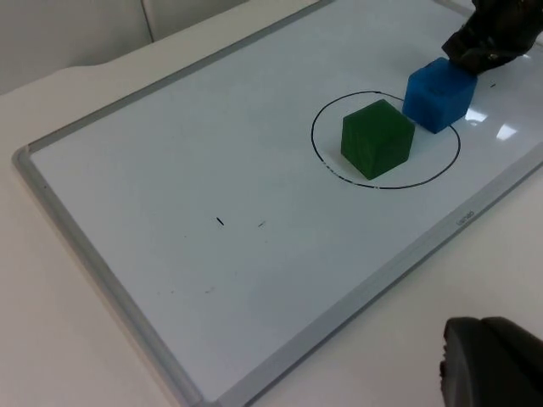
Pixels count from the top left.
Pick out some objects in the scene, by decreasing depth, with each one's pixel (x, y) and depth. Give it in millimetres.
whiteboard: [216, 205], 516 mm
green cube: [377, 138], 490 mm

